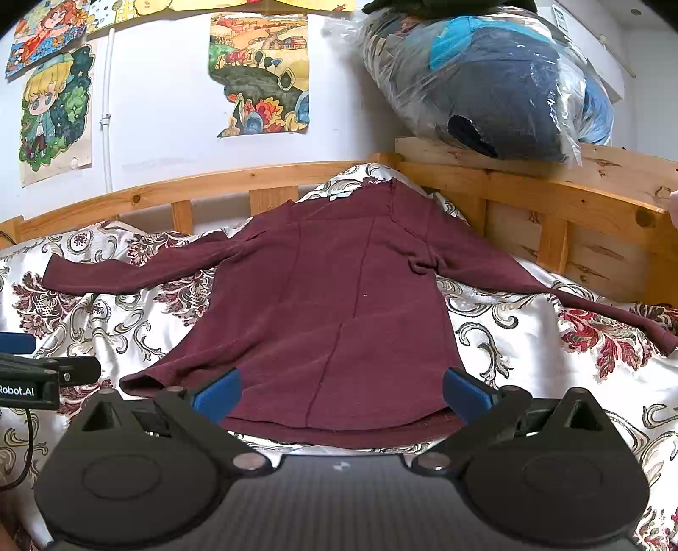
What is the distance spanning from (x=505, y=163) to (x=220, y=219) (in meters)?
0.617

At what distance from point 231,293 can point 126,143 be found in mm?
533

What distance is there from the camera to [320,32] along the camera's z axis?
617 mm

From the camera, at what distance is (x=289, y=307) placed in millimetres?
412

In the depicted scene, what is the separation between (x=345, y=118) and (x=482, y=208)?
456 mm

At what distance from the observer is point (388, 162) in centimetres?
74.3

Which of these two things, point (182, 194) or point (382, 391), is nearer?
point (382, 391)

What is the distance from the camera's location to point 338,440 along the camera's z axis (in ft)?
0.828

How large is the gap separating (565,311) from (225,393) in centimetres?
27.7

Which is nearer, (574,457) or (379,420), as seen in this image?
(574,457)

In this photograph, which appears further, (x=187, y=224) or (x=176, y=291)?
(x=187, y=224)

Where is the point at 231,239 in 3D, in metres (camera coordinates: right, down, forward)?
(-0.218, -0.110, 0.578)

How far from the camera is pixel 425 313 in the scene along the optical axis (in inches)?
13.78

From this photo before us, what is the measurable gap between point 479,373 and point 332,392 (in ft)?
0.475

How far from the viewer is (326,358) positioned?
330 millimetres

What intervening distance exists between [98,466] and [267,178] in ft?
2.354

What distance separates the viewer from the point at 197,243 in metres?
0.577

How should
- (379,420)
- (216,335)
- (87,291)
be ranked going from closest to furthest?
(379,420) < (216,335) < (87,291)

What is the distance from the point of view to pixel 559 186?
14.03 inches

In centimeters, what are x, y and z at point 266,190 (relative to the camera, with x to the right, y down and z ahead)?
(-18.0, -24.6, 68.9)

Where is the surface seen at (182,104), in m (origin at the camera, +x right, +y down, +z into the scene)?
(-0.392, -0.465, 0.587)

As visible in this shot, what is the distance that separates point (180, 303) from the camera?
45.1 cm

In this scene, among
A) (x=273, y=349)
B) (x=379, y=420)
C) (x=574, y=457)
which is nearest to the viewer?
(x=574, y=457)
